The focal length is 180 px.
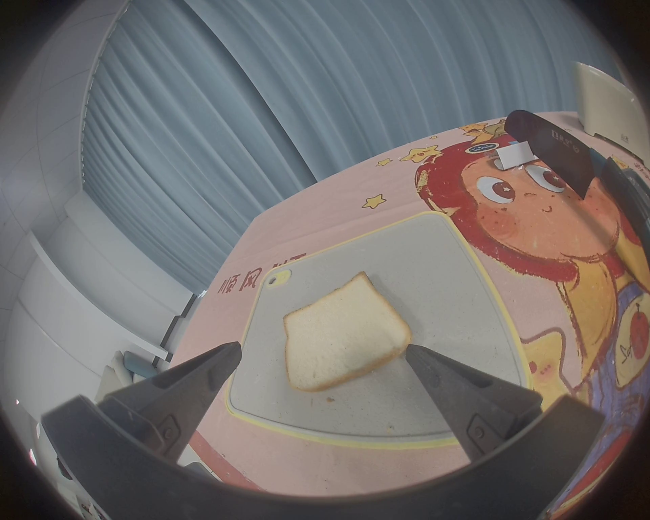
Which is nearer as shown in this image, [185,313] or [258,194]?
[258,194]

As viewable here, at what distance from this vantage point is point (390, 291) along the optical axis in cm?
13.9

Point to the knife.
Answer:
(549,150)

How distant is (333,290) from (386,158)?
0.329 meters

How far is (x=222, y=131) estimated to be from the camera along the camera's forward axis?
766 mm

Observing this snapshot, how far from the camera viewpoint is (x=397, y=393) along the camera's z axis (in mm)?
87

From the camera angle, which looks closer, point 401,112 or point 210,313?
point 210,313

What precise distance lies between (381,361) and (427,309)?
0.049 meters

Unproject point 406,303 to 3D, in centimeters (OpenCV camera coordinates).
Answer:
(6.1, 3.3, 12.4)

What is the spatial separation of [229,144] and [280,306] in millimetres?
1087

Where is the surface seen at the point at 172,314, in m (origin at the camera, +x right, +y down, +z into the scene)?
(-2.793, 1.001, 2.501)

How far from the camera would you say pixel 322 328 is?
0.140 metres

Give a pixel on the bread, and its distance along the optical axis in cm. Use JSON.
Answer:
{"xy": [341, 332], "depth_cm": 12.9}

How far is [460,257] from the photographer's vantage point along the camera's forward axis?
0.398ft

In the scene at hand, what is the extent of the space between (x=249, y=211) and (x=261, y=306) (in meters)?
1.185

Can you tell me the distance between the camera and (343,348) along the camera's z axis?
119 millimetres

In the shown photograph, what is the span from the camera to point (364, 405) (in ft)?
0.300

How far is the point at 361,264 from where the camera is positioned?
0.176 metres

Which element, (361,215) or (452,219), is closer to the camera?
(452,219)
